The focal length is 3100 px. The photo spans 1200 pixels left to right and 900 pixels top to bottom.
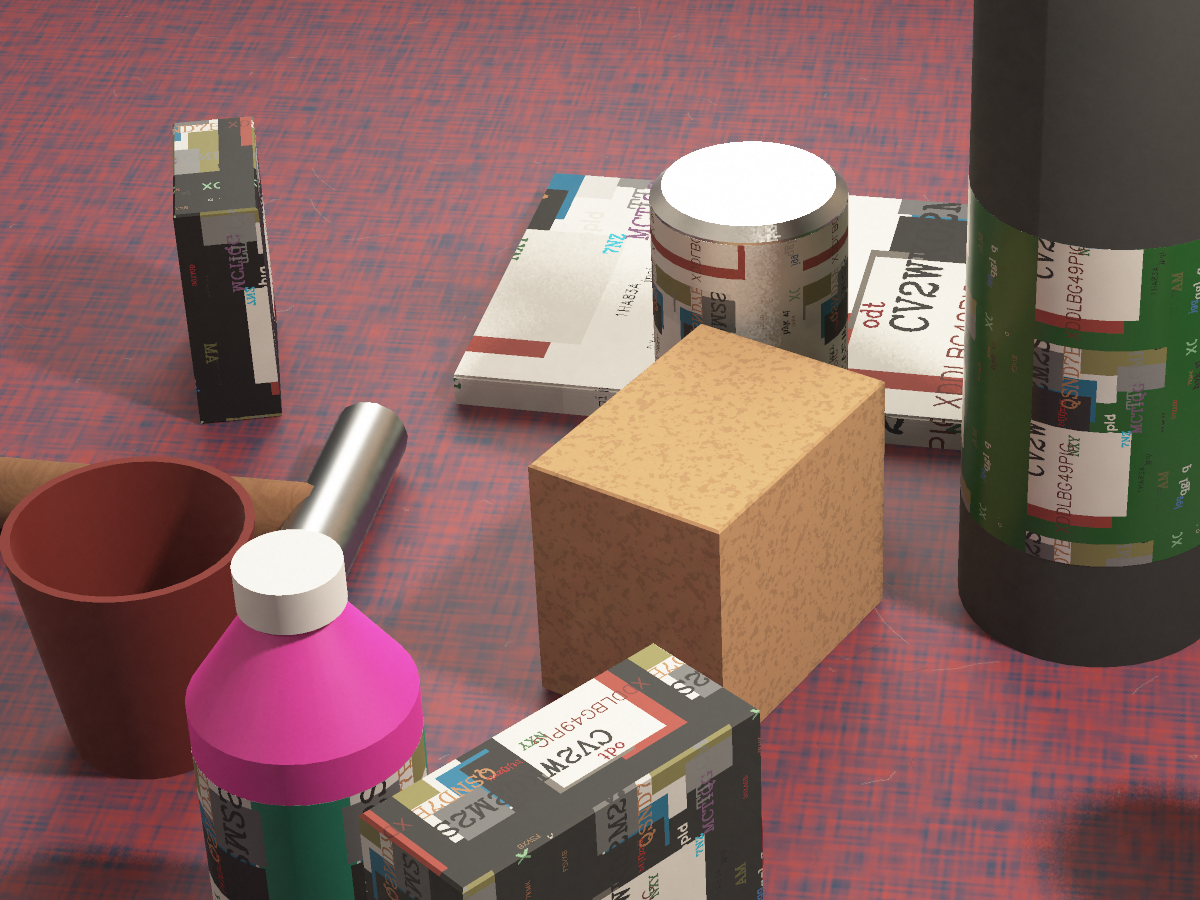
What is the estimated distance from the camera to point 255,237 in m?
1.10

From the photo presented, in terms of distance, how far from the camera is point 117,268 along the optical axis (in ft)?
4.07

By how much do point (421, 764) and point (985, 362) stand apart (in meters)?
0.23

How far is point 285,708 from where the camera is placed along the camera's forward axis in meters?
0.82

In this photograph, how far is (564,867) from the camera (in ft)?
2.24

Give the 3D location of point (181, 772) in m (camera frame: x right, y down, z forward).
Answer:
(-0.131, 0.101, 0.972)

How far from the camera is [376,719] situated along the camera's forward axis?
826 mm

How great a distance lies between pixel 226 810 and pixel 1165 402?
31.4 cm

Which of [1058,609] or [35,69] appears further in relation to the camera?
[35,69]

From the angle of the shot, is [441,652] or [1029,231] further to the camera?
[441,652]

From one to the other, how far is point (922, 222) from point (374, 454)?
0.27m

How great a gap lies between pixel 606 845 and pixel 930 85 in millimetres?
713

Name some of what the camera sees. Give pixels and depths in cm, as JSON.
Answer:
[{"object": "bottle", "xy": [298, 726], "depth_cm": 81.9}, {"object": "box", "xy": [226, 269], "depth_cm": 110.6}]

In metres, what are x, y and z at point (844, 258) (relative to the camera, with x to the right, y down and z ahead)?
(0.081, -0.064, 1.027)

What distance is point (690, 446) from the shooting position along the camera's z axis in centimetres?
95.7

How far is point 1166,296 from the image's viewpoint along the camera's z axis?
0.92m

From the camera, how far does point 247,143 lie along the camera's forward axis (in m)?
1.14
